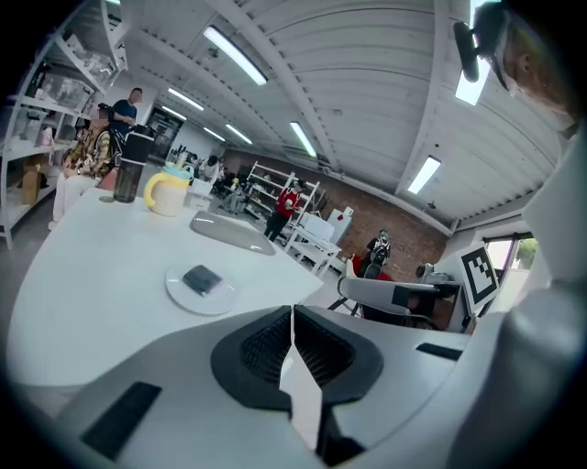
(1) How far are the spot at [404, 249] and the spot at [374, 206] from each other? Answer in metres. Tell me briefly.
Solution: Straight line: 1.44 meters.
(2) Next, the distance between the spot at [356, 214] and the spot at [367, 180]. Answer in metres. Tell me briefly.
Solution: roughly 1.16 meters
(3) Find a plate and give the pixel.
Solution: [180, 291]
